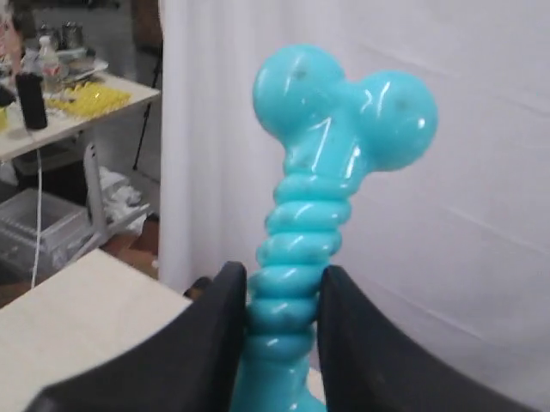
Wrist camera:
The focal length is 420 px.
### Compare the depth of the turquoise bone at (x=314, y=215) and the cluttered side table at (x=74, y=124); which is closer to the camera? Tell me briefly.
The turquoise bone is in front.

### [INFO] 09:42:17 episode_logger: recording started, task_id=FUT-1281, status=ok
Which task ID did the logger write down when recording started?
The logged task ID is FUT-1281.

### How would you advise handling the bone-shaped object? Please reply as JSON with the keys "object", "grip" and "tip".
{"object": "bone-shaped object", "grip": "around the narrow ridged middle", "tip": "squeeze gently and keep it steady so it does not twist"}

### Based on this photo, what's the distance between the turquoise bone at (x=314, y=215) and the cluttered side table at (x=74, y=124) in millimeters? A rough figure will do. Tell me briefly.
About 1680 mm apart.

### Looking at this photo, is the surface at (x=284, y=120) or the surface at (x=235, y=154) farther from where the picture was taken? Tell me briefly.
The surface at (x=235, y=154) is the more distant one.

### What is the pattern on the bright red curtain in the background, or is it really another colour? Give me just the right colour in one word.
White

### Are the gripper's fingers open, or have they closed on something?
Closed on an object

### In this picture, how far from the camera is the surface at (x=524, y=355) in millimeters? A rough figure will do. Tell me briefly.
Looks like 1016 mm.

